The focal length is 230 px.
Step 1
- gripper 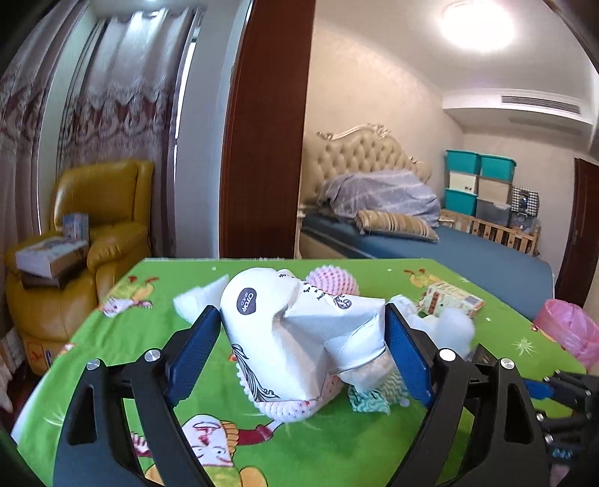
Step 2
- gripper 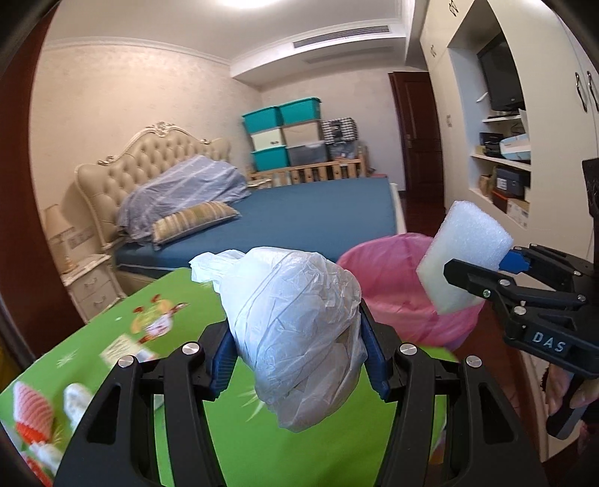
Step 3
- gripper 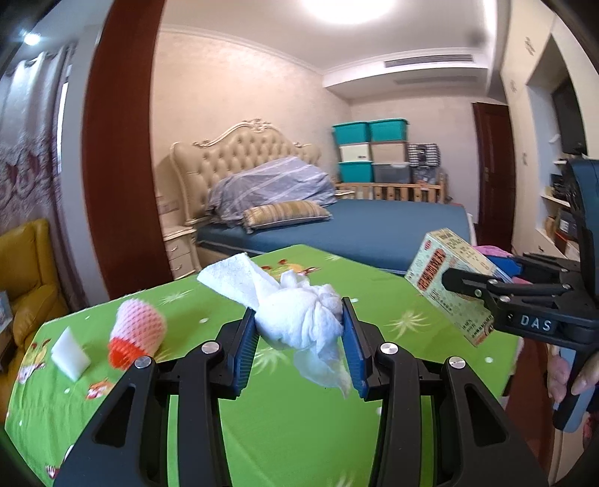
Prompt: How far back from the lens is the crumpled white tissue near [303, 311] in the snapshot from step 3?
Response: The depth of the crumpled white tissue near [303, 311] in the snapshot from step 3 is 9.9 cm.

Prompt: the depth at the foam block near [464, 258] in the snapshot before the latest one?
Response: As far as I can tell, the foam block near [464, 258] in the snapshot before the latest one is 13.0 cm from the camera.

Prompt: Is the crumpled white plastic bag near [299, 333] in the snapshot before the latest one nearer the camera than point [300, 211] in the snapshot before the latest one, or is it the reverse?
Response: Comparing how far the crumpled white plastic bag near [299, 333] in the snapshot before the latest one and point [300, 211] in the snapshot before the latest one are from the camera, the nearer is the crumpled white plastic bag near [299, 333] in the snapshot before the latest one.

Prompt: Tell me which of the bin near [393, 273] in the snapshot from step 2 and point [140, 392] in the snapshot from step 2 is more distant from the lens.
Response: Of the bin near [393, 273] in the snapshot from step 2 and point [140, 392] in the snapshot from step 2, the camera is farther from the bin near [393, 273] in the snapshot from step 2.

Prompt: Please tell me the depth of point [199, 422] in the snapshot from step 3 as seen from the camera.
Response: The camera sees point [199, 422] in the snapshot from step 3 at a depth of 4.2 cm.

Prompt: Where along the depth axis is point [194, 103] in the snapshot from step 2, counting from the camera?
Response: From the lens, point [194, 103] in the snapshot from step 2 is about 229.3 cm away.

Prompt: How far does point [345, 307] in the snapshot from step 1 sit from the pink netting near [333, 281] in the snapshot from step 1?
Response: Straight-line distance, the pink netting near [333, 281] in the snapshot from step 1 to point [345, 307] in the snapshot from step 1: 19.9 cm.

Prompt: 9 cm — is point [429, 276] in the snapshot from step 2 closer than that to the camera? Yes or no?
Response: No

